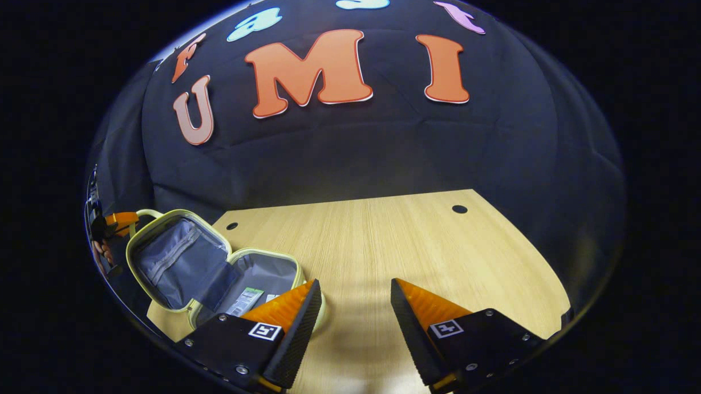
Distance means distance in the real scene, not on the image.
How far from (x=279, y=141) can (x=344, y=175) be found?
241 millimetres

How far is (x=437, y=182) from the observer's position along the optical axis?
0.588m

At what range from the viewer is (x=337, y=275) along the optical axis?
362mm

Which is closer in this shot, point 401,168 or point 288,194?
point 401,168

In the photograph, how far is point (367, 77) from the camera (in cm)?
39.1

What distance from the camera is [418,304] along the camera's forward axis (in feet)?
0.309

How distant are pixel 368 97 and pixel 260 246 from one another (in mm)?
563

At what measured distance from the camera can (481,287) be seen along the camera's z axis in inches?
10.30

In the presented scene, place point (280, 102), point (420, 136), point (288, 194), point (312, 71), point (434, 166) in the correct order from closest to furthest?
point (312, 71) → point (280, 102) → point (420, 136) → point (434, 166) → point (288, 194)

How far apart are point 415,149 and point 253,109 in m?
0.516

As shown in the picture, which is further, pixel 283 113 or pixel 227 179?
pixel 227 179

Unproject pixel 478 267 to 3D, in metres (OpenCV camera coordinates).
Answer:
(0.289, 0.177, 0.308)

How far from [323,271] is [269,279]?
13.0cm

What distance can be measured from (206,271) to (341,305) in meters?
0.328

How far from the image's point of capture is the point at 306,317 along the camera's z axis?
8.9 centimetres

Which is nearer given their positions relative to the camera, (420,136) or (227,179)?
(420,136)

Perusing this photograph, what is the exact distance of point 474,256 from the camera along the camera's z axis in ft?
1.116

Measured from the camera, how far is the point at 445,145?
0.502 metres

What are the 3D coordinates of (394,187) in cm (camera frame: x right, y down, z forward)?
(14.9, -3.6, 61.0)

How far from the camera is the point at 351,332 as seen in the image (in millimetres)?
231

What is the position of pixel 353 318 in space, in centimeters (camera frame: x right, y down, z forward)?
(0.5, 24.4, 25.9)

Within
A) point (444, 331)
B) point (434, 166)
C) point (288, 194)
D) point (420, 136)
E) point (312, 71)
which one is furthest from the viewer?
point (288, 194)

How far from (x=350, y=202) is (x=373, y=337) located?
486mm
